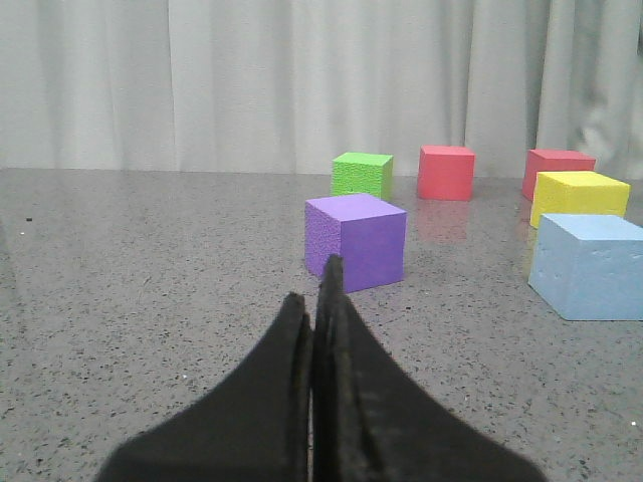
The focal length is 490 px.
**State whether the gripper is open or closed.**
It looks closed.

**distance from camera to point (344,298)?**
About 10.7 centimetres

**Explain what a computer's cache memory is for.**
It keeps frequently used data close to the processor so it can be reached quickly.

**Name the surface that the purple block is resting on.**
A speckled grey surface.

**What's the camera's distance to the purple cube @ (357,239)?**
About 36.6 centimetres

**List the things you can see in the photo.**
Several coloured blocks sit on a speckled grey surface in front of a pale curtain, with a dark gripper in the foreground.

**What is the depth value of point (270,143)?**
About 75.4 centimetres

